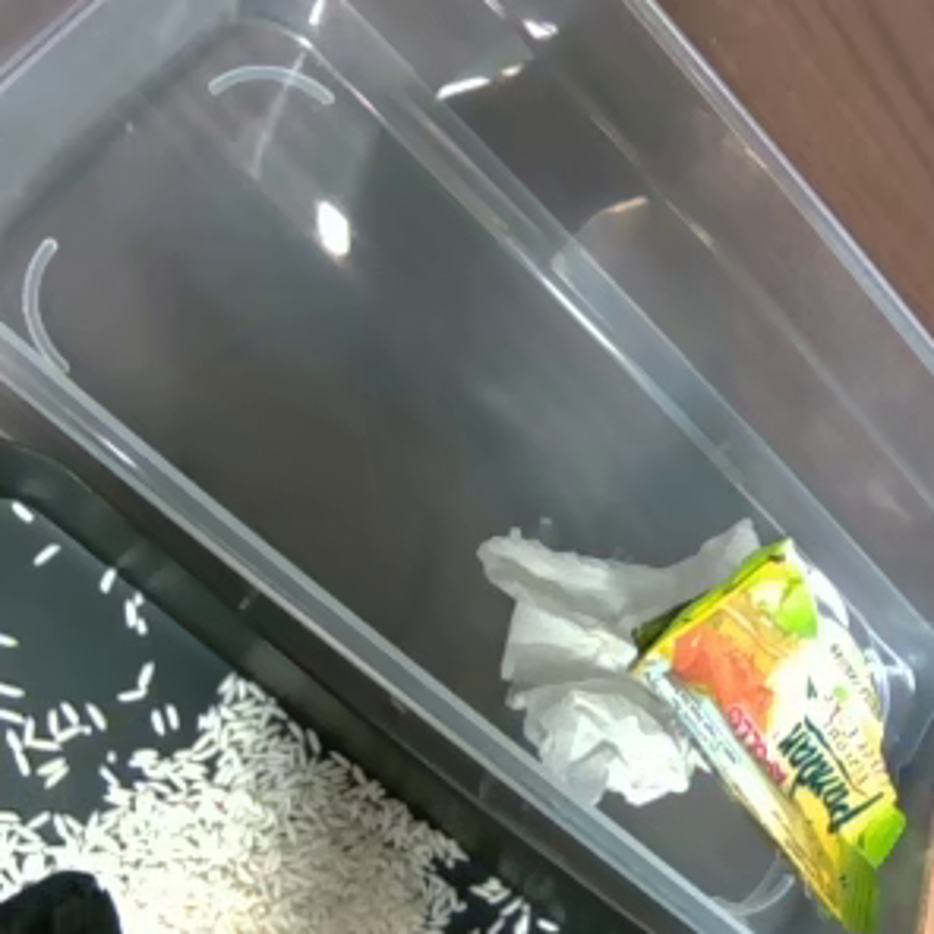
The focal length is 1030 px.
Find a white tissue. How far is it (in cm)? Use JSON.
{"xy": [610, 749], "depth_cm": 26.4}
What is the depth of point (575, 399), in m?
0.302
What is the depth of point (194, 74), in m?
0.254
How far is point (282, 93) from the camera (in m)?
0.264
